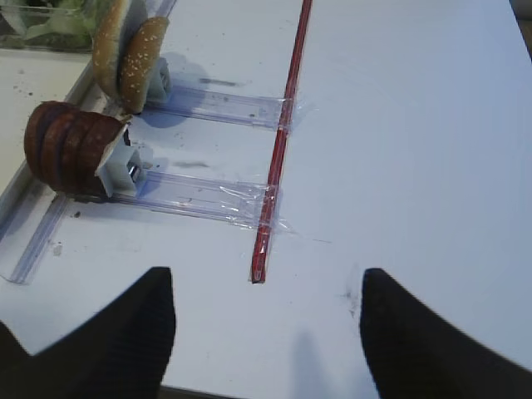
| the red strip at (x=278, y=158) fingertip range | 25.7cm |
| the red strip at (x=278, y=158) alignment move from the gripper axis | 1.1cm right and 3.7cm down |
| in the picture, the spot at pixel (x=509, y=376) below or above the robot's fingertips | below |
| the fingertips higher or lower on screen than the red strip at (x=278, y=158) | lower |
